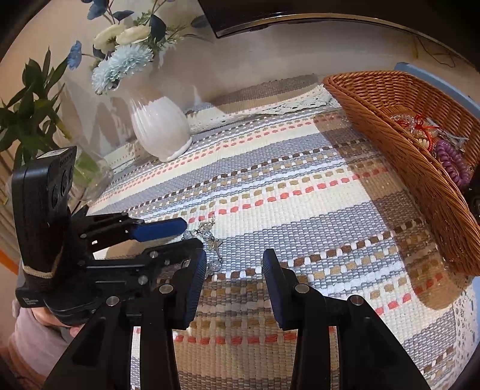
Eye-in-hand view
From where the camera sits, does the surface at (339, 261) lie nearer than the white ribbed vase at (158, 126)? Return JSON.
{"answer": true}
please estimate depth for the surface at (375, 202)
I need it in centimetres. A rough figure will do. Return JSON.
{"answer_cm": 13}
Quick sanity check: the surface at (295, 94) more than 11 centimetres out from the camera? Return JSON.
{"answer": true}
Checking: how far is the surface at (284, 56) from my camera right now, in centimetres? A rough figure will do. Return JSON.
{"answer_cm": 27}
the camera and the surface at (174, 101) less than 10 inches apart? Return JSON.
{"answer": false}
